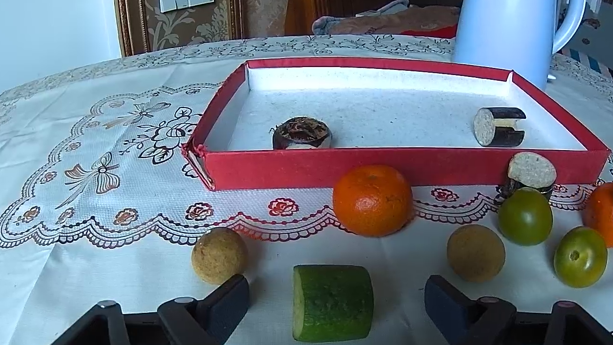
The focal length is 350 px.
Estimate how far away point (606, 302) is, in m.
0.152
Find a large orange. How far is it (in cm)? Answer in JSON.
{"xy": [370, 196], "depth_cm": 18.3}
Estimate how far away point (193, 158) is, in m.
0.205
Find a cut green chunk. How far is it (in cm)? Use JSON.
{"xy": [334, 300], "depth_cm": 13.0}
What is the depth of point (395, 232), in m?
0.199
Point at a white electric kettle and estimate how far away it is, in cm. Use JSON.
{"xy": [507, 20], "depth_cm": 38.4}
